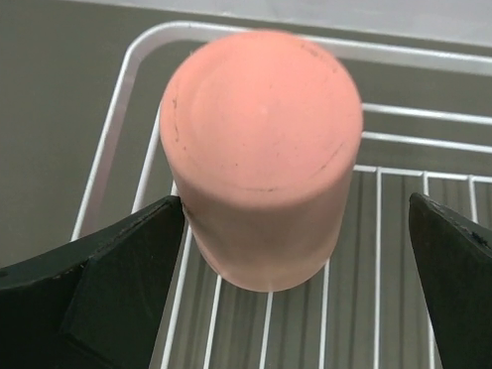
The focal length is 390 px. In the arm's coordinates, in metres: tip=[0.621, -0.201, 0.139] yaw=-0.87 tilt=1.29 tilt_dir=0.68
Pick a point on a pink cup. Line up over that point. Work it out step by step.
Pink cup: pixel (261, 124)
Spot straight below the gripper: (294, 204)
Gap right in the picture ≈ -0.013 m
Gap up in the picture ≈ 0.010 m
Picture right, in the arm's axes = (cos(yaw), sin(yaw)) = (cos(-0.87), sin(-0.87)) = (0.645, -0.764)
Picture up, in the arm's axes = (-sin(yaw), cos(yaw)) = (0.764, 0.645)
Move = gap right * picture right + gap up * picture up = -0.013 * (0.645, -0.764) + 0.010 * (0.764, 0.645) = (-0.001, 0.016) m
New position = tip + move = (0.621, -0.201) + (-0.001, 0.016) = (0.620, -0.185) m
Length of the move = sqrt((-0.001)^2 + 0.016^2) = 0.016 m
Lined up to begin with (within 0.02 m)? 0.016 < 0.02, so yes
